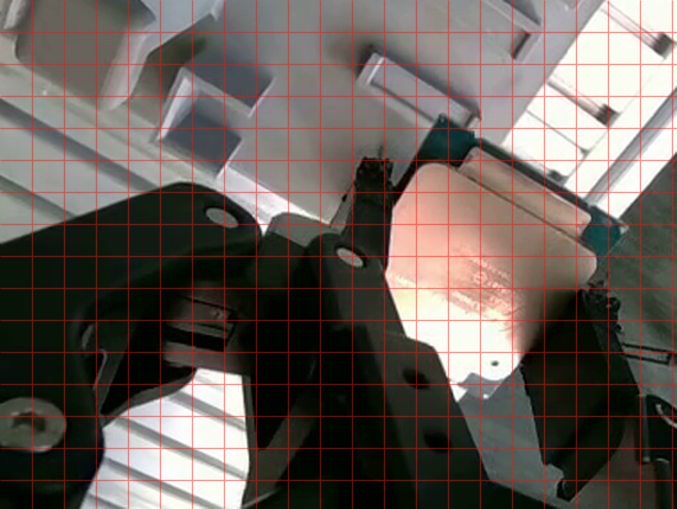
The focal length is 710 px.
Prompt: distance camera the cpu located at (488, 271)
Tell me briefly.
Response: Maybe 6in.

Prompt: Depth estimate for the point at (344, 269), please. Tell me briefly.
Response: Looks like 4in.

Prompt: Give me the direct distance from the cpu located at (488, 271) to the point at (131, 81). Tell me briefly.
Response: Around 5in.

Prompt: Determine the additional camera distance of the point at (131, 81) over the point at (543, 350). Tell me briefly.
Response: It's 3in farther away.

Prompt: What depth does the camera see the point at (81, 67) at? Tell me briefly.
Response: Roughly 8in from the viewpoint.

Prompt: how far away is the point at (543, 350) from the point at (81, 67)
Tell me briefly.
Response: Best guess: 6in.

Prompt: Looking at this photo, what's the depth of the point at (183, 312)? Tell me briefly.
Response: Approximately 4in.

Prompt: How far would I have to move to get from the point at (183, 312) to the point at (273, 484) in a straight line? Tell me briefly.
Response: Approximately 1in.

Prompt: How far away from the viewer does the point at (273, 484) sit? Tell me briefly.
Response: Approximately 4in.

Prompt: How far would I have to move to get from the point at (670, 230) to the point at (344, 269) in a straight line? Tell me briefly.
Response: Approximately 51in.

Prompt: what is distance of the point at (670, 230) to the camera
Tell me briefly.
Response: The depth is 50in.

